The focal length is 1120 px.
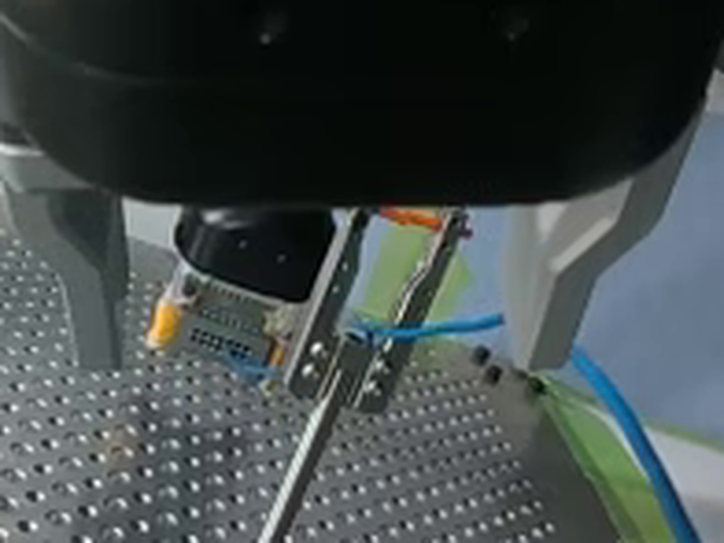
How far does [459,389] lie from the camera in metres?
0.681

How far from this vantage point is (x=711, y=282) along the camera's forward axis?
3.439 feet

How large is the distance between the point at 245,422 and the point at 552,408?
25.4 cm

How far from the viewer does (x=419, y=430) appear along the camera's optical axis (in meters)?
0.602

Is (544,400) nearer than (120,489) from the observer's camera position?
No

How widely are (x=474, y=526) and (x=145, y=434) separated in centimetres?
15.9

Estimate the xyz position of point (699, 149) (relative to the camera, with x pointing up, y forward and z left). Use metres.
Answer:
(0.122, 1.188, -0.337)

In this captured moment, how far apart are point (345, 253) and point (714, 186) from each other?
916mm

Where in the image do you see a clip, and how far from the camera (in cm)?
(356, 356), 31.7 cm

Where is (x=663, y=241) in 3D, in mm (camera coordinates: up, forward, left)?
(27, 1079, -275)

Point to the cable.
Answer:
(663, 482)

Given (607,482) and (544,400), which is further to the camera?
(544,400)

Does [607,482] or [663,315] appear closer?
[607,482]

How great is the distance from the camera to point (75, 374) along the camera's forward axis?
19.89 inches

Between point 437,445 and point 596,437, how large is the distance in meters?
0.145

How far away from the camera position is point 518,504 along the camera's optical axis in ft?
1.851

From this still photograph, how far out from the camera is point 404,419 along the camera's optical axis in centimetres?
60.8

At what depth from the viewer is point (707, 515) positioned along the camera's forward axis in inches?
25.73

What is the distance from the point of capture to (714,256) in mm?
1074
